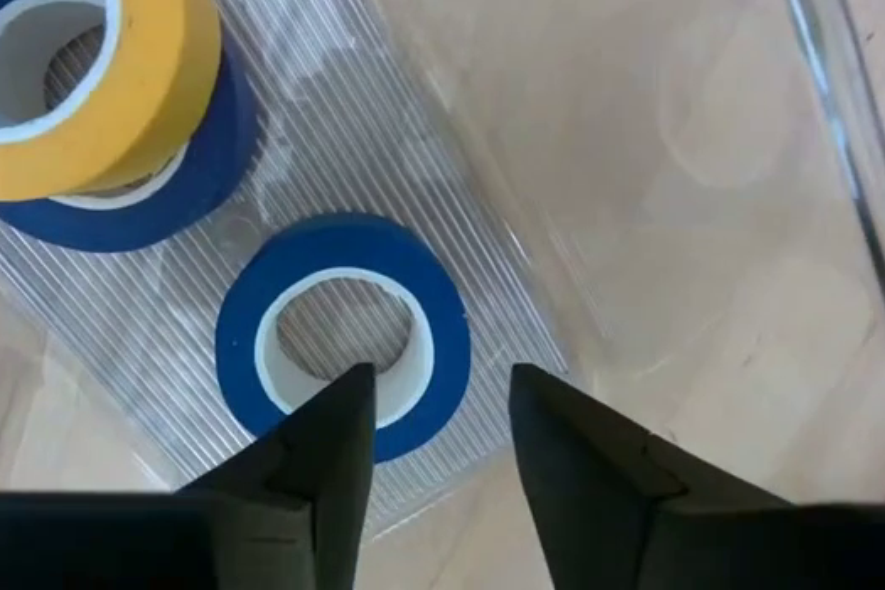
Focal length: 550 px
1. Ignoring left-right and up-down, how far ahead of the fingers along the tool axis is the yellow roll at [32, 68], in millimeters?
approx. 36 millimeters
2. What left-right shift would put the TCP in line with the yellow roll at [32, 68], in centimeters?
left 9.2 centimeters
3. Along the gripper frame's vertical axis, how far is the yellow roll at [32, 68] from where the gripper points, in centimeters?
up 6.1 centimeters
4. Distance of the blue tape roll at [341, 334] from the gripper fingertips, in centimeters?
approx. 5.7 centimeters
